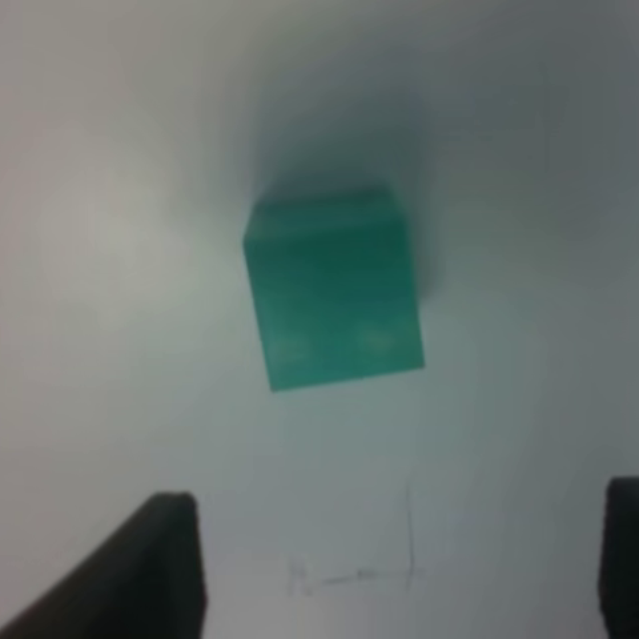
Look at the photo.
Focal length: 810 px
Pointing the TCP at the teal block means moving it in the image up.
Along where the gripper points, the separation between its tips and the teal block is 0.088m.
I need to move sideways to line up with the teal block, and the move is 0.009m left.
